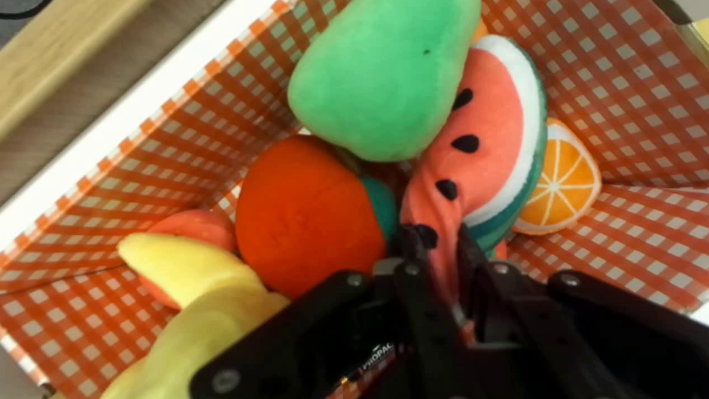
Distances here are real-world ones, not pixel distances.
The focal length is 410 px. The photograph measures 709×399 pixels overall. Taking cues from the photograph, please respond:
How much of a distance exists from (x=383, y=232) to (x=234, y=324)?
0.068m

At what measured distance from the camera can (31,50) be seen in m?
0.119

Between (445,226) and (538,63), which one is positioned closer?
(445,226)

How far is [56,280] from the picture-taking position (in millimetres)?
180

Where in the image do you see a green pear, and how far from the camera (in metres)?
(382,81), 0.142 metres

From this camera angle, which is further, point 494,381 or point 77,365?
point 77,365

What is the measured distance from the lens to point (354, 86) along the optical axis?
14.5 centimetres

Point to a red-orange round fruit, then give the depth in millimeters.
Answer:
(305, 221), 167 millimeters

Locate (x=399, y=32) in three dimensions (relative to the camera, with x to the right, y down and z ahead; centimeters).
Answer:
(1.5, -5.7, 14.0)

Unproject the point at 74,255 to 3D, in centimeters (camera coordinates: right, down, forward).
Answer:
(-12.0, 2.4, 17.6)

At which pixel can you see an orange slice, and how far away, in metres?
[557,185], 0.201 metres

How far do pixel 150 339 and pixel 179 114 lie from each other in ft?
0.379

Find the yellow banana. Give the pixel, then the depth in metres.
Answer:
[202,316], 0.140 metres

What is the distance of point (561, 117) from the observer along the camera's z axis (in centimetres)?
20.8

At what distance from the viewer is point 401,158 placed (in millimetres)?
158

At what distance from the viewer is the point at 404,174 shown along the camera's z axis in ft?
0.656

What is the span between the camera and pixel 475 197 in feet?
0.509

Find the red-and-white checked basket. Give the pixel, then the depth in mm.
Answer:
[180, 126], 156 mm

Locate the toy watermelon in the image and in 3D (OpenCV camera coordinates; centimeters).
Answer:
(488, 149), at (5.1, -1.9, 15.6)

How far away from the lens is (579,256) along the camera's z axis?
0.199 meters

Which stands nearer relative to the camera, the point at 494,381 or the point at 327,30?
the point at 494,381

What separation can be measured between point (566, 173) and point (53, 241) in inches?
8.91

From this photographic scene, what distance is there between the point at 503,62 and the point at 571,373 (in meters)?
0.124
